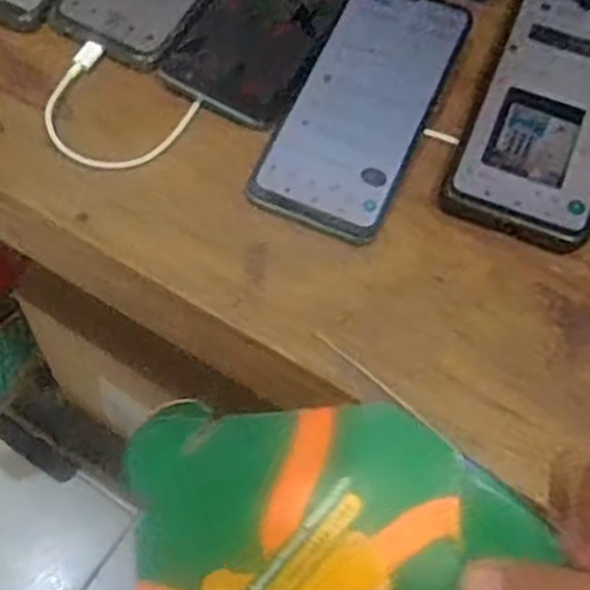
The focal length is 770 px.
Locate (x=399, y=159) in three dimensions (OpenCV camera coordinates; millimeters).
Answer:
(54, -73, 447)

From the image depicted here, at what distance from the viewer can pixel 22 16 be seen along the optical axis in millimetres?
481

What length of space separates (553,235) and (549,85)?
3.78 inches

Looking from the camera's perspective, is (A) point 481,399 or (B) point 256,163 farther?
(B) point 256,163

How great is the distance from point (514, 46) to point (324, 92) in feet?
0.382

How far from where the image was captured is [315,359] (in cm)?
40.1

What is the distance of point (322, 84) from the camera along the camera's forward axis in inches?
18.26

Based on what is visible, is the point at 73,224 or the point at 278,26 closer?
the point at 73,224

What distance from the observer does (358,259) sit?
427 millimetres

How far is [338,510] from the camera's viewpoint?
7.40 inches

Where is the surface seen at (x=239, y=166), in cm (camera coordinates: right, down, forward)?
(-3.3, -7.1, 44.5)

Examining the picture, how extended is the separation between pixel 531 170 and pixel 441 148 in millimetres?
49

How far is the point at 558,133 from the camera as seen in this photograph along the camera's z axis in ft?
1.518

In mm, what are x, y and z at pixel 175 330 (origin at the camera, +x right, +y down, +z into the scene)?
(-70, 21, 442)

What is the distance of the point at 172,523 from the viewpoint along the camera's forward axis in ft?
0.590

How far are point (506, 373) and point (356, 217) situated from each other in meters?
0.111

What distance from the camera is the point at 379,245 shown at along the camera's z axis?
0.431 m

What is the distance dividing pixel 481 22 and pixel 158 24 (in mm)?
193

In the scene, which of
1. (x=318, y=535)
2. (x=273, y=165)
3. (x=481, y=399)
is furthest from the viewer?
(x=273, y=165)

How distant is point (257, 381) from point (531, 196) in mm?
174

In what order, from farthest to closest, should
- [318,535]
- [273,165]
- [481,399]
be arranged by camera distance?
[273,165] → [481,399] → [318,535]

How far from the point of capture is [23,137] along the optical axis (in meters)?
0.439

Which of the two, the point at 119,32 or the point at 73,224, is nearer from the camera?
the point at 73,224
